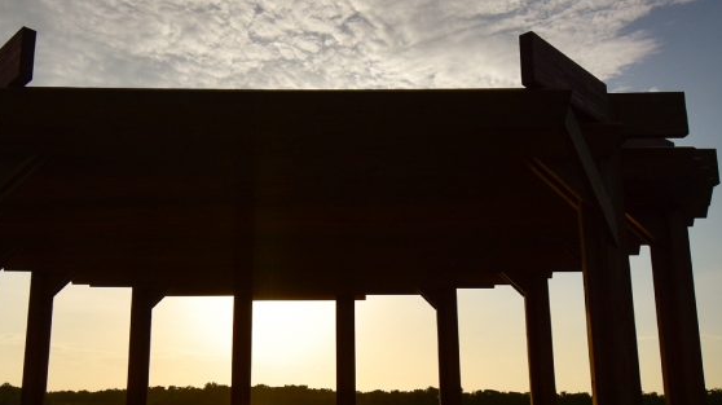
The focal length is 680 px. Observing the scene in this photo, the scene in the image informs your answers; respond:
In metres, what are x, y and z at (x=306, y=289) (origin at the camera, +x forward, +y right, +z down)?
(12.36, -1.05, 1.63)

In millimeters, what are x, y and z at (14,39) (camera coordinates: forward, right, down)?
(5743, -2964, -1370)

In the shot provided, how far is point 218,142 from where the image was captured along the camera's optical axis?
19.9 ft

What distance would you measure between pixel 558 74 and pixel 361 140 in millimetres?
1772

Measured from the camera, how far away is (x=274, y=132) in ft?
19.8

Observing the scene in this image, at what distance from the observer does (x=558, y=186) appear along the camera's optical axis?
657 centimetres

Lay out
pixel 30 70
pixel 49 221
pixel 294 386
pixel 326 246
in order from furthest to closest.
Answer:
pixel 294 386 > pixel 326 246 > pixel 49 221 > pixel 30 70

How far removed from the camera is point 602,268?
656 centimetres

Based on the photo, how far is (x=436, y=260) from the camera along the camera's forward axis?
10.6 m

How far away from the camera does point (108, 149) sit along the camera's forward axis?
6052 millimetres

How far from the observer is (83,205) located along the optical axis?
7517mm

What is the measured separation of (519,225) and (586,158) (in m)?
2.39

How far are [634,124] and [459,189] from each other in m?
1.75

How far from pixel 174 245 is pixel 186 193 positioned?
2.22 m

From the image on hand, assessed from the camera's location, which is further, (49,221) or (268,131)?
(49,221)

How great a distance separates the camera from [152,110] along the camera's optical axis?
5814 millimetres

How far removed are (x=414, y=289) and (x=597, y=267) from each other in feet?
20.8

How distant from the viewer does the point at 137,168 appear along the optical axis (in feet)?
20.8

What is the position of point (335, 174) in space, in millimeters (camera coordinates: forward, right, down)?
(6790, -278, -249)

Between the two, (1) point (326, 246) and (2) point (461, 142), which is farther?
(1) point (326, 246)

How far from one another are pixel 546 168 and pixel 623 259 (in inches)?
44.8

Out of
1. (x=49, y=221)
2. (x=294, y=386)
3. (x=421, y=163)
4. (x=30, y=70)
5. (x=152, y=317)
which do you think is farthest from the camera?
(x=294, y=386)

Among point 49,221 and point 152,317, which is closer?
point 49,221
